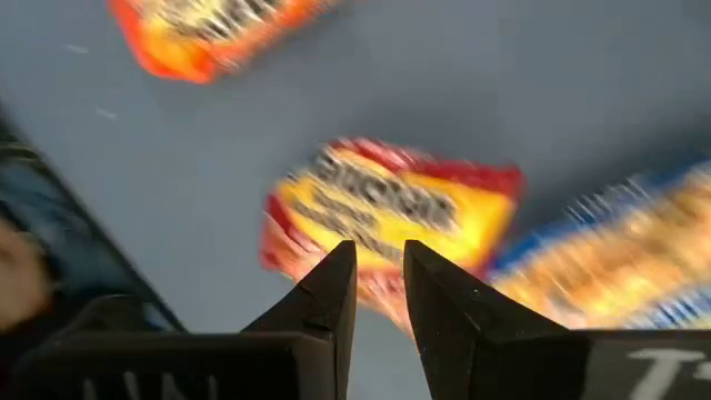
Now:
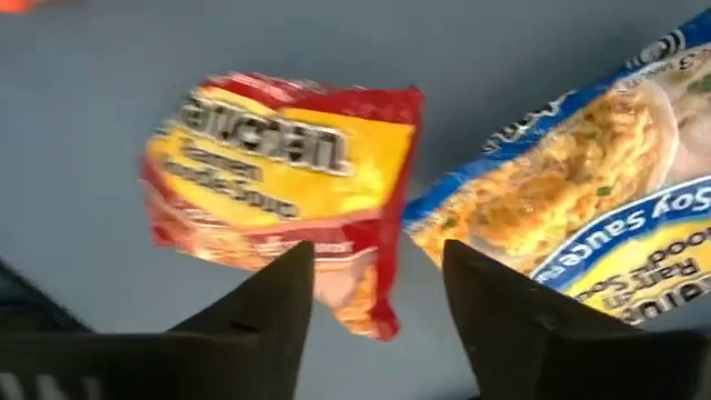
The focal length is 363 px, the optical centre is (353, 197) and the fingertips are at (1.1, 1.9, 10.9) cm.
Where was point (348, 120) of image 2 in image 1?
[455, 187]
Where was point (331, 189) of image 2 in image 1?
[436, 240]
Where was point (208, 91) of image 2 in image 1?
[339, 152]
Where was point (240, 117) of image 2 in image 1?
[366, 176]
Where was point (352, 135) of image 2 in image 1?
[458, 199]
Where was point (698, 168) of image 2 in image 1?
out of view
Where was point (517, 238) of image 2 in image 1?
[592, 296]
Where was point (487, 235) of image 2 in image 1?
[565, 291]
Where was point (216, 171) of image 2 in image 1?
[337, 215]
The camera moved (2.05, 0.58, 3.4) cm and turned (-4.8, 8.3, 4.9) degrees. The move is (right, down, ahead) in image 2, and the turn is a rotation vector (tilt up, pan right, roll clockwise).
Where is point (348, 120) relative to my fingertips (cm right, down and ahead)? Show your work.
Match in image 1: (455, 187)
Lens distortion: small
Corrected for the turn = (455, 187) rotated by (4.8, -8.3, -4.9) degrees = (398, 151)
Disparity in x = 398 - 348 = 50 px
Pixels from centre = 398 - 353 = 45 px
Depth = (focal length × move right - pixels from centre × move ahead) / disparity = (363 × 2.05 - 45 × 3.4) / 50 = (744.15 - 153) / 50 = 591.15 / 50 = 11.8 cm
Right of the camera = (x - centre x) × depth / focal length = (348 - 353) × 11.8 / 363 = -0.2 cm
Down from the camera = (y - centre y) × depth / focal length = (120 - 197) × 11.8 / 363 = -2.5 cm
From the fingertips = (right, down, depth) - fingertips = (-0.2, -2.5, 11.8) - (1.1, 1.9, 10.9) = (-1.3, -4.4, 0.9) cm
Would the fingertips close on that exact spot? no
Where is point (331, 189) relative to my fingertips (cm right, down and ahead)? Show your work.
Match in image 1: (436, 240)
Lens distortion: small
Corrected for the turn = (436, 240) rotated by (4.8, -8.3, -4.9) degrees = (384, 204)
Disparity in x = 384 - 331 = 53 px
Pixels from centre = 384 - 353 = 31 px
Depth = (focal length × move right - pixels from centre × move ahead) / disparity = (363 × 2.05 - 31 × 3.4) / 53 = (744.15 - 105.4) / 53 = 638.75 / 53 = 12.1 cm
Right of the camera = (x - centre x) × depth / focal length = (331 - 353) × 12.1 / 363 = -0.7 cm
Down from the camera = (y - centre y) × depth / focal length = (189 - 197) × 12.1 / 363 = -0.3 cm
From the fingertips = (right, down, depth) - fingertips = (-0.7, -0.3, 12.1) - (1.1, 1.9, 10.9) = (-1.8, -2.2, 1.2) cm
Would the fingertips close on that exact spot? no
